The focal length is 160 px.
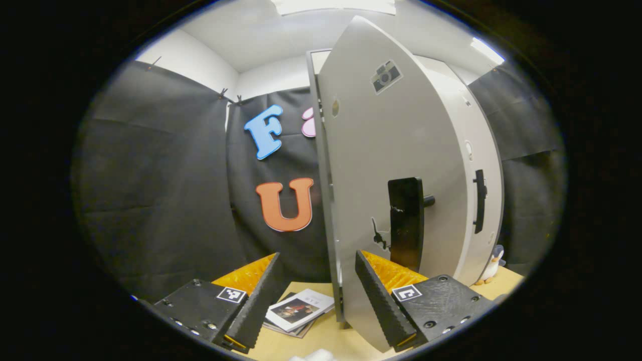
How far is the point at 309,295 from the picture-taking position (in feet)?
1.707

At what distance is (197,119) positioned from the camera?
58.0 cm

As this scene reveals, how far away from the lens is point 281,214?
2.749 feet

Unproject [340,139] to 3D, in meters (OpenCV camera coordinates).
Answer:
(0.035, -0.087, 0.270)

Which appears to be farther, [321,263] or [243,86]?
[243,86]

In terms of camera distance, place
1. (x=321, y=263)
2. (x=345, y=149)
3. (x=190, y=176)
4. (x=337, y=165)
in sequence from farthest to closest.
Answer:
1. (x=321, y=263)
2. (x=190, y=176)
3. (x=337, y=165)
4. (x=345, y=149)

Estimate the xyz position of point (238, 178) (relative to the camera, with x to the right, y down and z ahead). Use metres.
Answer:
(-0.463, -0.028, 0.827)

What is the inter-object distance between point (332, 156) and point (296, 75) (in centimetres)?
134.9

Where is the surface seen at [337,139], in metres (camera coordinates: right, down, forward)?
(0.031, -0.090, 0.281)

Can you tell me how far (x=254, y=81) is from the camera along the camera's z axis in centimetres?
118.2

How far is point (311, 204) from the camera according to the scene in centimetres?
83.1

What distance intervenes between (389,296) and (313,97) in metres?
0.401

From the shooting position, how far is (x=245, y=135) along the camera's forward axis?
0.860 m

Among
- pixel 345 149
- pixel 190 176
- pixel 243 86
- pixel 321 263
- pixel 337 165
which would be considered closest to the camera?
pixel 345 149

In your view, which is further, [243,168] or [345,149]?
[243,168]

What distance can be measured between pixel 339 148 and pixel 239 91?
1548 mm

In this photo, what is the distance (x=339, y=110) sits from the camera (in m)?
0.261

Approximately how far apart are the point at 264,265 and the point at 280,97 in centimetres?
104.0

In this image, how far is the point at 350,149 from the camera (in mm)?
244

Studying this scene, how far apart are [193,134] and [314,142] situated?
0.648m

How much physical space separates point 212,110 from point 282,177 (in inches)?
24.55

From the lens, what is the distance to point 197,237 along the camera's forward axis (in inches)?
21.42

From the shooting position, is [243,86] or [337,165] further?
[243,86]
